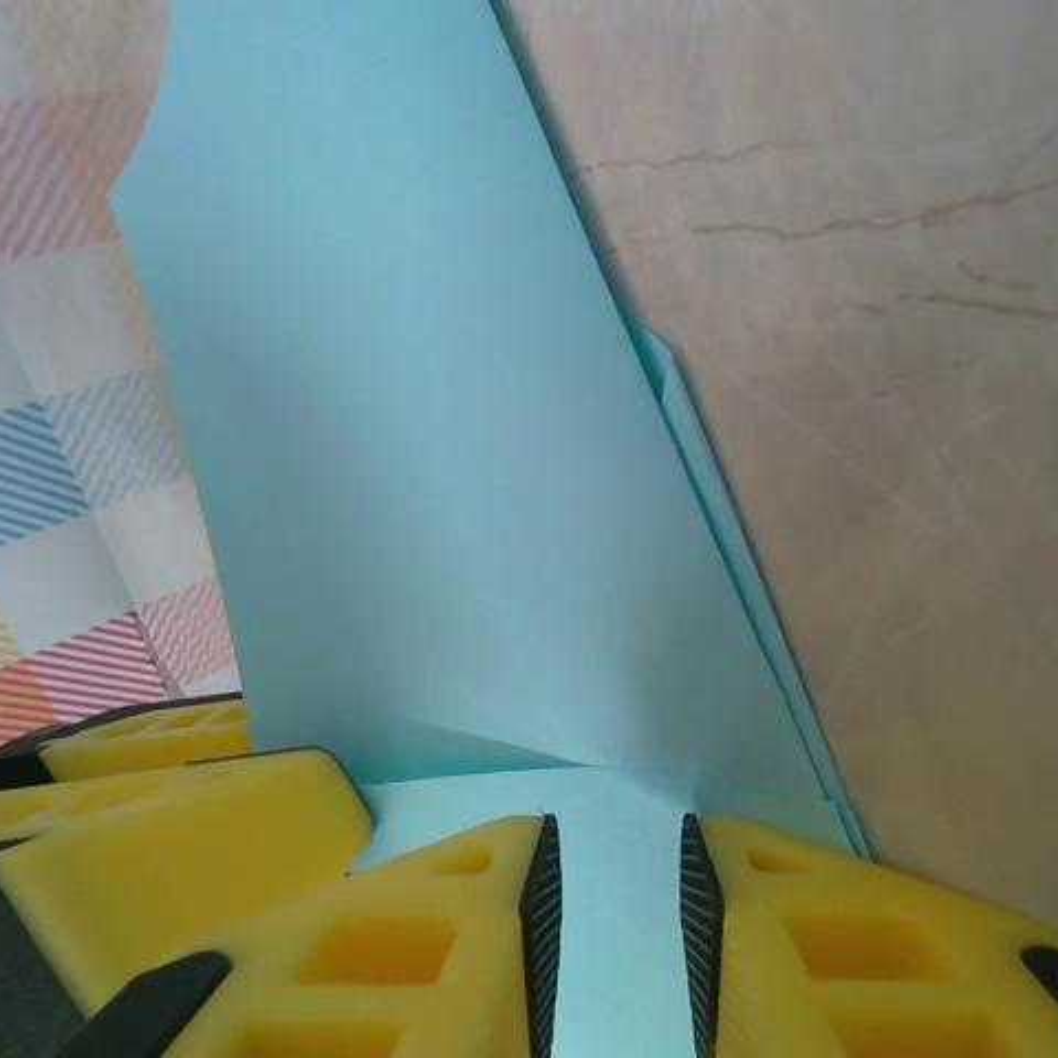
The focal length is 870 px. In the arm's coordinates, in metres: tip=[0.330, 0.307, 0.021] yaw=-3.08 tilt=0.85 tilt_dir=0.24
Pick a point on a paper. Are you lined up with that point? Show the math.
Paper: pixel (397, 486)
Spot straight below the gripper: (660, 826)
Gap right in the picture ≈ -0.045 m
Gap up in the picture ≈ 0.026 m
Picture right, in the arm's axes = (cos(yaw), sin(yaw)) = (cos(-3.08), sin(-3.08)) = (-0.998, -0.062)
Picture up, in the arm's axes = (-sin(yaw), cos(yaw)) = (0.062, -0.998)
Move = gap right × picture right + gap up × picture up = -0.045 × (-0.998, -0.062) + 0.026 × (0.062, -0.998) = (0.047, -0.023) m
Target = tip + move = (0.330, 0.307) + (0.047, -0.023) = (0.377, 0.284) m
Distance to move = √(0.047² + (-0.023)²) = 0.052 m
Lined up (within 0.02 m)? 0.052 ≥ 0.02, so no
